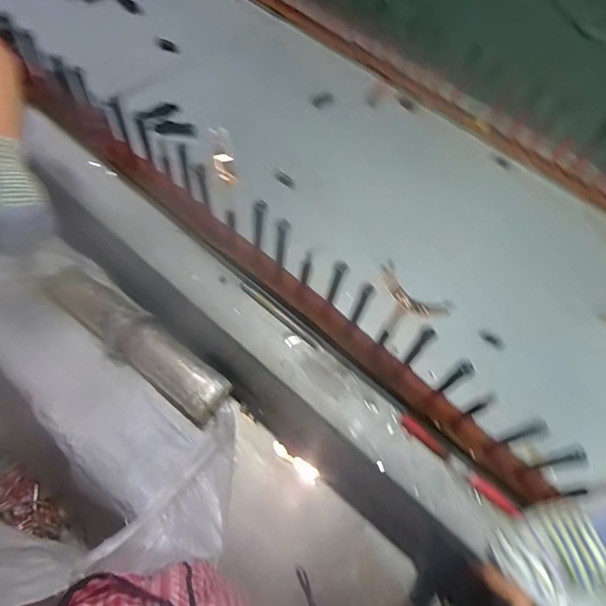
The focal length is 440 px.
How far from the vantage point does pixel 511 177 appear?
1039 mm

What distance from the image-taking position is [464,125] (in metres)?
1.04

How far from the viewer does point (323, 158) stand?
109.8 centimetres

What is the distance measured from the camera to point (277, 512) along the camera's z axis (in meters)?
0.78

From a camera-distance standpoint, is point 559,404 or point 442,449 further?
point 559,404

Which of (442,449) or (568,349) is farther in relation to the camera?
(568,349)

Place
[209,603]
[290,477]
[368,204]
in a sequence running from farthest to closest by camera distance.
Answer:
1. [368,204]
2. [290,477]
3. [209,603]

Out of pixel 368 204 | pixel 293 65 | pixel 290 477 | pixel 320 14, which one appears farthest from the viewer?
pixel 320 14

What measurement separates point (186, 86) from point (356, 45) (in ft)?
1.43

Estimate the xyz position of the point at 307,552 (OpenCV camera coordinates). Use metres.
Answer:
(0.008, 0.428, 0.749)

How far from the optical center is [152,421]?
80.4 cm

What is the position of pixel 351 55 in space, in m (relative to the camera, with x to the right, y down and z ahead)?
(0.123, -0.622, 1.100)

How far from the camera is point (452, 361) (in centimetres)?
118.4

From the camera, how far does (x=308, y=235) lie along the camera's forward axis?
119.8cm

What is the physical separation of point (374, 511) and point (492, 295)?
66.7 centimetres

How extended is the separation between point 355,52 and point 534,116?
45.7 cm

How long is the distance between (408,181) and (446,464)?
0.73 m

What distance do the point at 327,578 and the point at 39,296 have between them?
0.82 meters

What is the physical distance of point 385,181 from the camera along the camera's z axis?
3.715 ft

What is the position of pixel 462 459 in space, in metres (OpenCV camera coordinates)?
(0.237, 0.233, 0.652)

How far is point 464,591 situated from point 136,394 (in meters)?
0.64

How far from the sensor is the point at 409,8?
101.7cm
